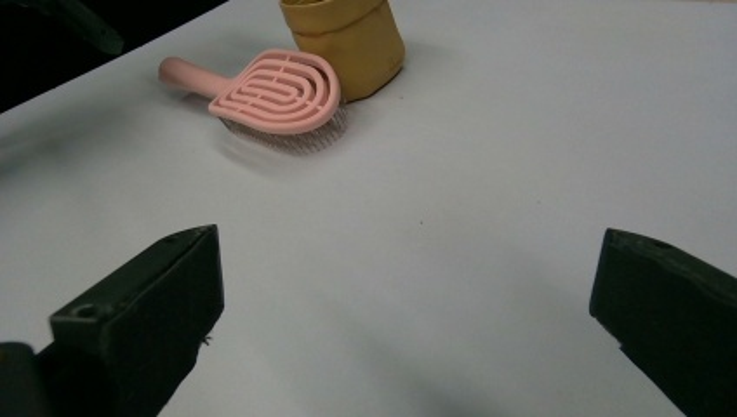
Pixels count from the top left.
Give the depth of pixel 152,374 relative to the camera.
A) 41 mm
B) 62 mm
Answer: B
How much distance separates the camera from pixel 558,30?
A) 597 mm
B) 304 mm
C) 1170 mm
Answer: B
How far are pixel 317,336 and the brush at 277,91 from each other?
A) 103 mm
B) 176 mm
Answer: B
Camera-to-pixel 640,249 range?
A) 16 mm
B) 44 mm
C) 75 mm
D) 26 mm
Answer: C
